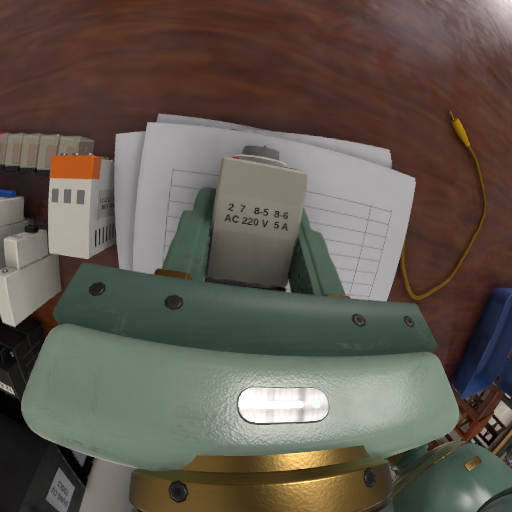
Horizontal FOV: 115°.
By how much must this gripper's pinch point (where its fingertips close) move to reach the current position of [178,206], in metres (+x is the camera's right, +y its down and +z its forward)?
(-0.048, -0.005, 0.013)

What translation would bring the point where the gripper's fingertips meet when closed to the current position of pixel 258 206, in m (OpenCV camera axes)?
(0.005, 0.006, -0.039)

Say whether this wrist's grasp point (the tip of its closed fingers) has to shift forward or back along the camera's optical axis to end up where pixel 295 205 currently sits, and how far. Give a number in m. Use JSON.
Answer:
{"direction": "back", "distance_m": 0.038}

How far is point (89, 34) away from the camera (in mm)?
147

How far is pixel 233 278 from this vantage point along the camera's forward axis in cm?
11.8

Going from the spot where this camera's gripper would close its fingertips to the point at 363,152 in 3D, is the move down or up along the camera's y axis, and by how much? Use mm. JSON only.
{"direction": "up", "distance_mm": 51}

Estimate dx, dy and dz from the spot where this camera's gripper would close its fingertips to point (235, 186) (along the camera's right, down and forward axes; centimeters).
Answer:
(-0.5, -0.2, -4.3)

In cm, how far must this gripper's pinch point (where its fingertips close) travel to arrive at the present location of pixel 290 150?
5.2

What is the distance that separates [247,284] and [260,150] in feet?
0.223

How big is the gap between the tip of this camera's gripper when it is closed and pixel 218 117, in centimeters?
10.3

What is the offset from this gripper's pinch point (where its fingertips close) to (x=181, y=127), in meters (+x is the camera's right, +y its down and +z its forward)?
(-0.046, -0.057, -0.001)

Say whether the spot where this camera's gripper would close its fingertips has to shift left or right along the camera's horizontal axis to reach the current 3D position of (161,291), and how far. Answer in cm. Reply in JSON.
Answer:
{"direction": "left", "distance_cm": 2.0}

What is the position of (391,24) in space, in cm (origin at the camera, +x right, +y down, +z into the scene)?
(15.5, -26.5, 17.5)

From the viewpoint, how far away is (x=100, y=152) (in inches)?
7.32

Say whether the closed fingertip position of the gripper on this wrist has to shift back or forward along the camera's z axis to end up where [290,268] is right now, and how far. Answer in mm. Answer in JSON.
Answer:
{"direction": "back", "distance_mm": 29}

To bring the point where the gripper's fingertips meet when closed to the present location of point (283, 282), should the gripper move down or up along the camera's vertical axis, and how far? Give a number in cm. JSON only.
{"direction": "down", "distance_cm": 4.1}

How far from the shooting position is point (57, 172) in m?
0.124

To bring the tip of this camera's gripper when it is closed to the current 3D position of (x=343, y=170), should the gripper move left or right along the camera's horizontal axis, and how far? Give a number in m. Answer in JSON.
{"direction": "right", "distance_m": 0.067}

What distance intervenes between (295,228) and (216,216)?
36 mm

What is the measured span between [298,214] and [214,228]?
0.038 m
